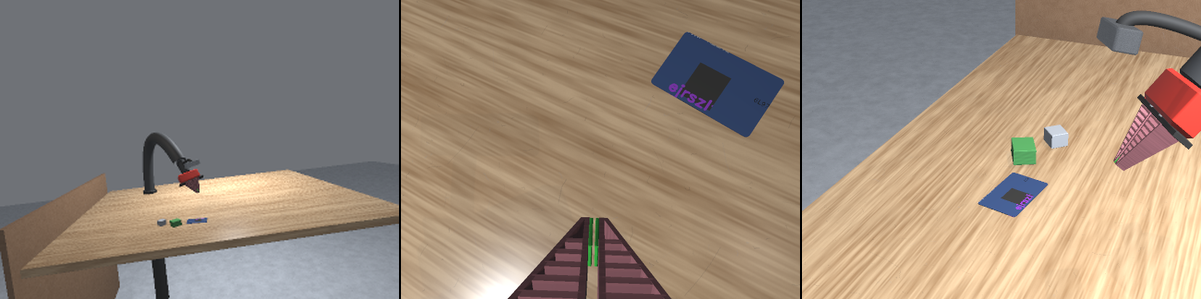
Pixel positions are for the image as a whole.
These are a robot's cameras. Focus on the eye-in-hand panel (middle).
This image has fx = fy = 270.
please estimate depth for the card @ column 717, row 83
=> 0.214 meters.
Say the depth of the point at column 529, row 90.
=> 0.237 meters.
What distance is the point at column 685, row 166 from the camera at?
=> 0.206 meters.
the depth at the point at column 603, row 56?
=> 0.233 meters.
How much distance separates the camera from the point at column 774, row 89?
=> 0.207 meters.
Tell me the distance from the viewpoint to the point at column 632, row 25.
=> 0.235 meters.
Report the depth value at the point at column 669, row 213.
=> 0.201 meters.
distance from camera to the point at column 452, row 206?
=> 0.226 meters.
